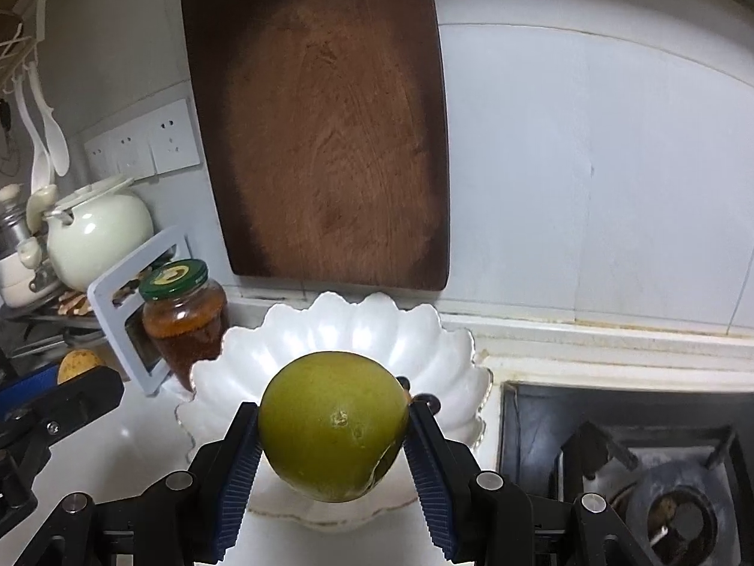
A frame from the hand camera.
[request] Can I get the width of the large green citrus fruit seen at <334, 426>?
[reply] 4.4 cm
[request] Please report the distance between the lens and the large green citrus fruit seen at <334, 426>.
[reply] 9.6 cm
